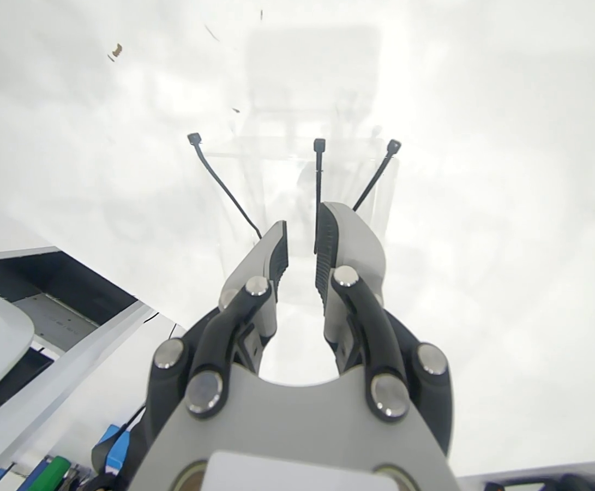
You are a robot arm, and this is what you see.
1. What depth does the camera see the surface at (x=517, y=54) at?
3.9 in
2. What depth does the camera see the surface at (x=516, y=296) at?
6.7 in
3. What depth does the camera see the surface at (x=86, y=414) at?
117.5 in
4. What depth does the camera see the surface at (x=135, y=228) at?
8.1 in
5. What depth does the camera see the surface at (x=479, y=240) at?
6.0 in
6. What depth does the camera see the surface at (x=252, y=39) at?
4.5 in
